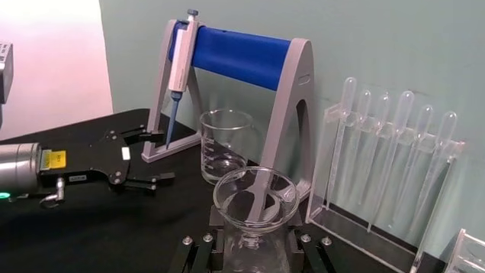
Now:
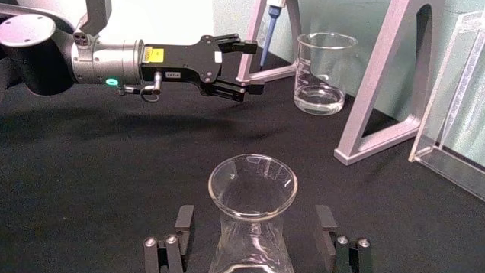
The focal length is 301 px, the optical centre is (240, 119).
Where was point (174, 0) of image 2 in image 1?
[66, 67]
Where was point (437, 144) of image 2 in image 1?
[325, 203]
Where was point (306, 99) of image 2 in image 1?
[213, 173]
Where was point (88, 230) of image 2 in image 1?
out of view
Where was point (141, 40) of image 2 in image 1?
[38, 145]
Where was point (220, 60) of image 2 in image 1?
[128, 157]
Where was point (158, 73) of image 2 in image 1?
[60, 180]
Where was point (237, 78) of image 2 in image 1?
[143, 154]
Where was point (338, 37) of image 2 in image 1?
[235, 113]
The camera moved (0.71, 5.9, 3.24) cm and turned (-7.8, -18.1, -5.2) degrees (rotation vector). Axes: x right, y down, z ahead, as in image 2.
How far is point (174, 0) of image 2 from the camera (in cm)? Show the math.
Same point in image 1: (66, 67)
Lens distortion: small
Corrected for the turn = (66, 67) rotated by (7.8, 18.1, 5.2) degrees = (179, 22)
Shift in y = 22 − 0 = 22 px
Pixels from centre = 22 − 119 = -97 px
Depth = (focal length × move down − pixels from centre × move ahead) ÷ shift = (301 × 5.9 − (-97) × 3.24) ÷ 22 = (1775.9 − (-314.28)) ÷ 22 = 2090.18 ÷ 22 = 95.0 cm
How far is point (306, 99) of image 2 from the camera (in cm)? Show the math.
Same point in image 1: (213, 173)
Lens distortion: small
Corrected for the turn = (213, 173) rotated by (7.8, 18.1, 5.2) degrees = (306, 134)
Shift in y = 134 − 99 = 35 px
Pixels from centre = 134 − 119 = 15 px
Depth = (focal length × move down − pixels from centre × move ahead) ÷ shift = (301 × 5.9 − 15 × 3.24) ÷ 35 = (1775.9 − 48.6) ÷ 35 = 1727.3 ÷ 35 = 49.4 cm
